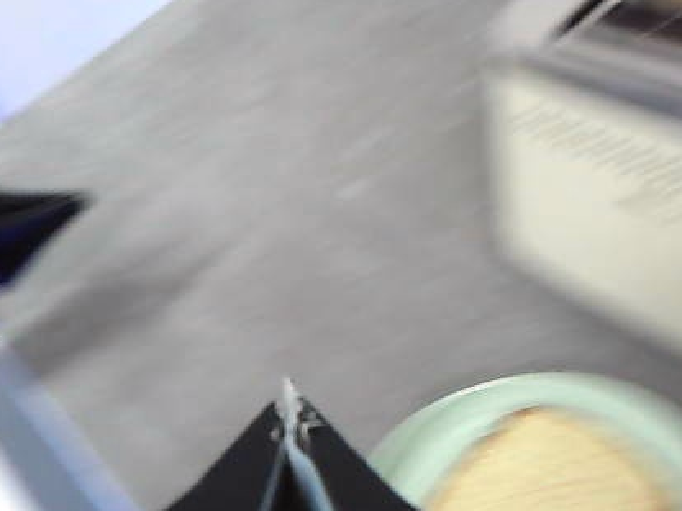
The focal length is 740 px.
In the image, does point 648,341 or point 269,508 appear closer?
point 269,508

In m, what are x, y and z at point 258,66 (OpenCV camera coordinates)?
(-0.088, -0.200, 0.783)

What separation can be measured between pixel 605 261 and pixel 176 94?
51.2cm

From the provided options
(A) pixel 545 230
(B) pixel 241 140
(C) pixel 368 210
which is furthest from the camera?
(B) pixel 241 140

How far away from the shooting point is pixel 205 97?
0.772 metres

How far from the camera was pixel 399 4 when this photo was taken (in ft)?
2.597

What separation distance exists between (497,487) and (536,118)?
0.658ft

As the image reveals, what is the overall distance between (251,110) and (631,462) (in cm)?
48.4

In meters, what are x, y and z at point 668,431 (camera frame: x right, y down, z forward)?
(0.175, 0.095, 0.410)

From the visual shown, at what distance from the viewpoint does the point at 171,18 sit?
0.901 m

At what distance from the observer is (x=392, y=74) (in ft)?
2.348

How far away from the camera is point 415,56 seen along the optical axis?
72.4 centimetres

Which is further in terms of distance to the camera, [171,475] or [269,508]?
[171,475]

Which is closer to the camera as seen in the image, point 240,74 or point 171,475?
point 171,475

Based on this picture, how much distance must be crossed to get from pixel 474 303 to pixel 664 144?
0.641ft

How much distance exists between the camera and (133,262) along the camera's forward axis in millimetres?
632

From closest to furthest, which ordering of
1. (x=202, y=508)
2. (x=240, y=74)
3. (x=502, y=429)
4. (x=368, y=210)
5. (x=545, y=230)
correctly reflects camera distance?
(x=202, y=508), (x=502, y=429), (x=545, y=230), (x=368, y=210), (x=240, y=74)

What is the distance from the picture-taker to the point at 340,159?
0.656 metres

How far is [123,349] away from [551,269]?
0.324 meters

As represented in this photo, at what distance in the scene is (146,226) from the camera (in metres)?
0.660

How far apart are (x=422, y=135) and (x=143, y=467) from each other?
1.175 feet

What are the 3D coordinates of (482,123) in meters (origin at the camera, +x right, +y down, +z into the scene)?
(0.119, -0.111, 0.639)

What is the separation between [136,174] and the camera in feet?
2.347
